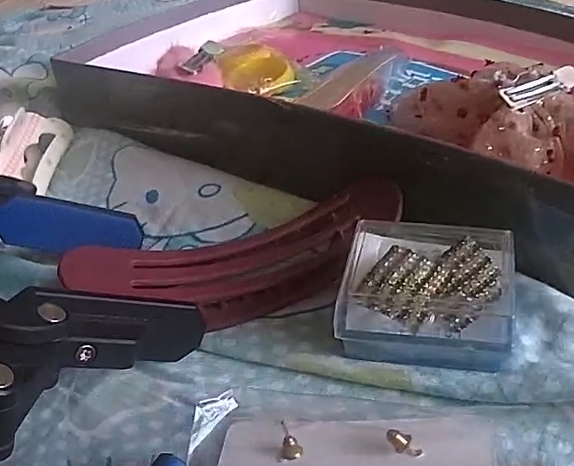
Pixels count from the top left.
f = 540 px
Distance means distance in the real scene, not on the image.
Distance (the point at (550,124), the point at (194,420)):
16.5 cm
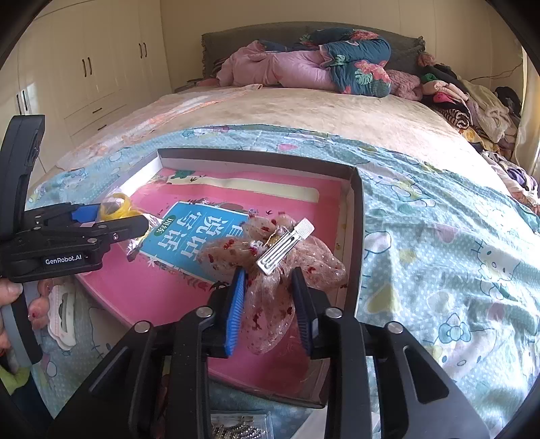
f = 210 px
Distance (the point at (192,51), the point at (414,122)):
254.2 cm
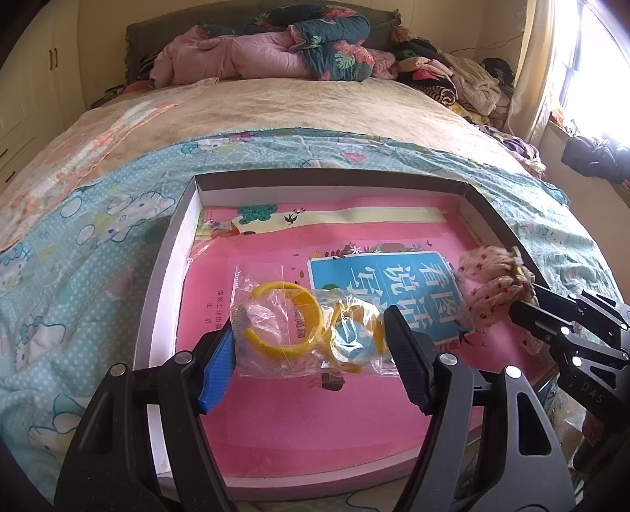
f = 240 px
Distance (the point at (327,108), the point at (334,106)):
3.3 cm
